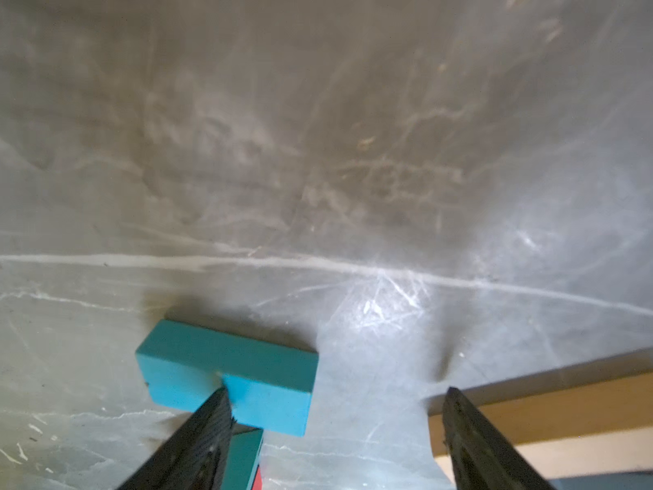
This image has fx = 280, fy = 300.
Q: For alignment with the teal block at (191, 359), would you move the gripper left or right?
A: left
